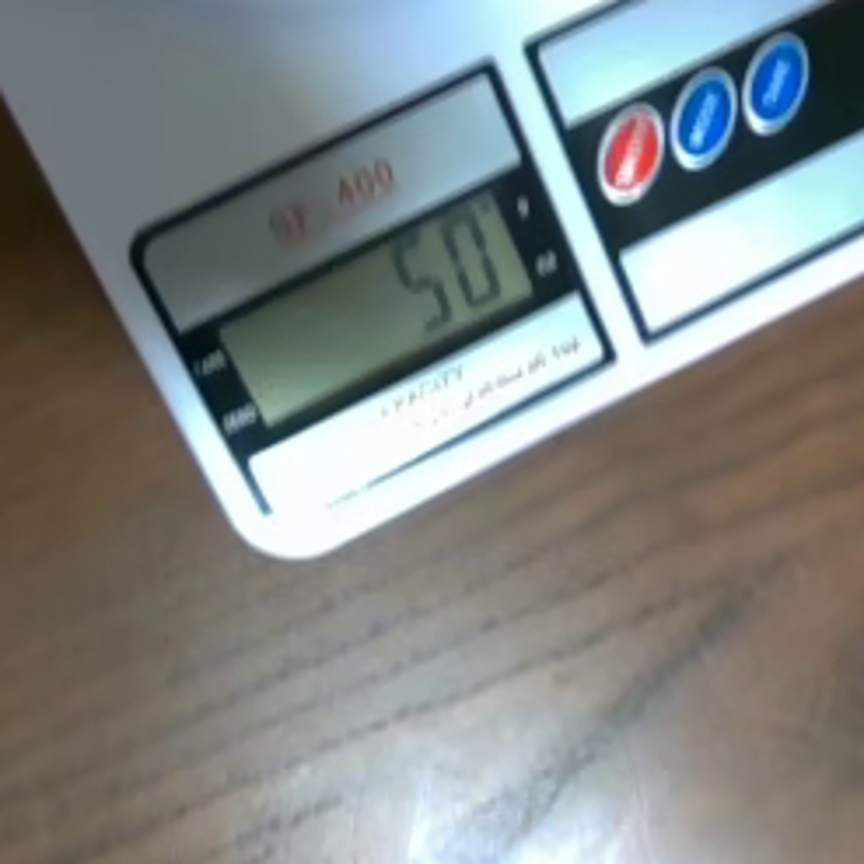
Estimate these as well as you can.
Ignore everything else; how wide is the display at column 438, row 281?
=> 1.8 cm.
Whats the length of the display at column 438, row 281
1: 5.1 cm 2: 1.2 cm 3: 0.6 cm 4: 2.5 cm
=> 1
